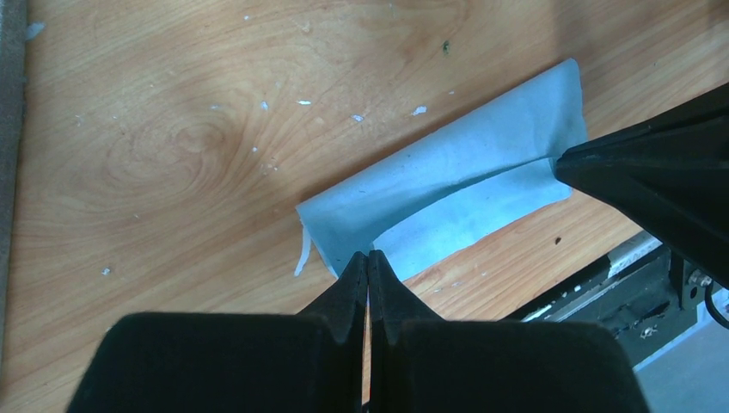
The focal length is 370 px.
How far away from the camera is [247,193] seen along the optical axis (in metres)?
0.141

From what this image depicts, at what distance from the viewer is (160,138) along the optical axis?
124mm

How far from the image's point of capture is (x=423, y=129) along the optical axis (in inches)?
6.09

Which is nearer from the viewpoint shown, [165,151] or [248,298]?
[165,151]

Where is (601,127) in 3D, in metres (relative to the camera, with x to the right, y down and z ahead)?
(0.117, -0.042, 0.186)

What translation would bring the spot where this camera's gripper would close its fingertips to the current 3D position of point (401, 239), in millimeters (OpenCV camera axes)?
(14, -5, 17)

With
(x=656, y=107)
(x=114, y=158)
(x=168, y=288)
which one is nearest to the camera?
(x=114, y=158)

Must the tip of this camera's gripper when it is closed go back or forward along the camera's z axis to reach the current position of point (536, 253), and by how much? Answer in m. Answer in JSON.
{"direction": "forward", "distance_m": 0.057}

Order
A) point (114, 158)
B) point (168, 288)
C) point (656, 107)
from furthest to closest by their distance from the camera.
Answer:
point (656, 107) → point (168, 288) → point (114, 158)

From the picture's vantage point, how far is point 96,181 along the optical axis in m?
0.122

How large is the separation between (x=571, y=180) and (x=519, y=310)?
9.5 cm

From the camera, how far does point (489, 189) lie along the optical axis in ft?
0.563

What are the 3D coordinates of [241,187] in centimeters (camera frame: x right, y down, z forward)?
(-4.9, -0.9, 13.9)

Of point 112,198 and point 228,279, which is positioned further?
point 228,279

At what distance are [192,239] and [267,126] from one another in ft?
0.170

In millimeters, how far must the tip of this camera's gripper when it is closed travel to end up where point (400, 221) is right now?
24

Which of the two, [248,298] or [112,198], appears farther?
[248,298]

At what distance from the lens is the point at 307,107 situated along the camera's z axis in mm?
136

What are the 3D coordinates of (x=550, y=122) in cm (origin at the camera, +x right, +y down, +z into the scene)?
(8.1, -4.0, 16.7)

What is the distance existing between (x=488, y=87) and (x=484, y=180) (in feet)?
0.132

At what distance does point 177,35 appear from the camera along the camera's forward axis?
0.115 m

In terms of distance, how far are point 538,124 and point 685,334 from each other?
0.864 feet

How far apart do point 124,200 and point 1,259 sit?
0.132 ft

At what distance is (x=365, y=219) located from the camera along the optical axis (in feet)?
0.519

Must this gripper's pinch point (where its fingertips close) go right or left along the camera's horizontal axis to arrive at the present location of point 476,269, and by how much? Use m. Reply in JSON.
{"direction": "right", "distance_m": 0.057}

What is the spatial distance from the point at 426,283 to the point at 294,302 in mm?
66

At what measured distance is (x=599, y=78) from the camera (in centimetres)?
17.4
